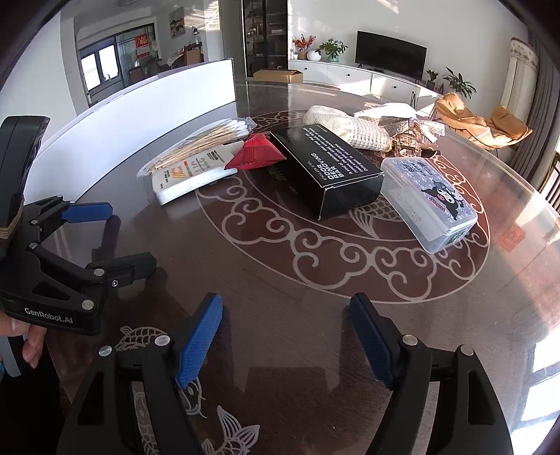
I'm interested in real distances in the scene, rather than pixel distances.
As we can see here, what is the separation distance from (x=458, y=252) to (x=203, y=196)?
0.822ft

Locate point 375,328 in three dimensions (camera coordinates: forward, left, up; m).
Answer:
(0.081, -0.040, -0.037)

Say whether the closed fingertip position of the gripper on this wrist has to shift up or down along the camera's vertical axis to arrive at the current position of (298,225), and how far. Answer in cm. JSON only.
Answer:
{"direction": "up", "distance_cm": 5.0}

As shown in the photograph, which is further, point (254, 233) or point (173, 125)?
point (173, 125)

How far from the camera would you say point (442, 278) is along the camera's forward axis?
13.7 centimetres

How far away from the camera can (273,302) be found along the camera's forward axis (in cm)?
13.3

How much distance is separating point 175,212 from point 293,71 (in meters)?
2.928

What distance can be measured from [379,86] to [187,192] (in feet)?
9.080

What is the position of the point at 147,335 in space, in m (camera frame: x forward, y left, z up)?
(0.115, 0.092, -0.063)

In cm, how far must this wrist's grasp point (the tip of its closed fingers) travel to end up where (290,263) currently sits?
3.0

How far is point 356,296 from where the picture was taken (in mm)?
109

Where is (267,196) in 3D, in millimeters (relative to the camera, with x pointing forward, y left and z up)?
(193, 14, 41)

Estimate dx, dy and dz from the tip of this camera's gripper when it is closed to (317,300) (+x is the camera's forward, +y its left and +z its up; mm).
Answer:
(4, -21, -1)

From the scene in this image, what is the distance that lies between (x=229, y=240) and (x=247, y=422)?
0.128m

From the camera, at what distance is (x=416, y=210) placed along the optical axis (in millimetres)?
153

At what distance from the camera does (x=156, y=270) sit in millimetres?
147

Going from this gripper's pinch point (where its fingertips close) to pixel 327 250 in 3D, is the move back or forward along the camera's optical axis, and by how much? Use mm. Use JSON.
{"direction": "forward", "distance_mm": 27}

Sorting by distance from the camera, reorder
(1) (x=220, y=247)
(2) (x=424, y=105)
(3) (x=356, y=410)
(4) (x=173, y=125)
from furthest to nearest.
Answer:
1. (2) (x=424, y=105)
2. (4) (x=173, y=125)
3. (1) (x=220, y=247)
4. (3) (x=356, y=410)

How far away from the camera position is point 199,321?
0.280ft

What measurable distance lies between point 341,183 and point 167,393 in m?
0.159

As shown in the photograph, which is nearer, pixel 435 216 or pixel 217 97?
pixel 435 216

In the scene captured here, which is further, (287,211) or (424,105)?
(424,105)

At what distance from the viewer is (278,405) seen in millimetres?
94

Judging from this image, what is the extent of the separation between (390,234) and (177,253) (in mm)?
174

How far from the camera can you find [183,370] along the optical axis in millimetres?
60

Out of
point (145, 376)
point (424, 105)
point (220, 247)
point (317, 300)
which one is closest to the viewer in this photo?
point (145, 376)

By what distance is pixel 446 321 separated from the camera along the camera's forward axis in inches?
4.54
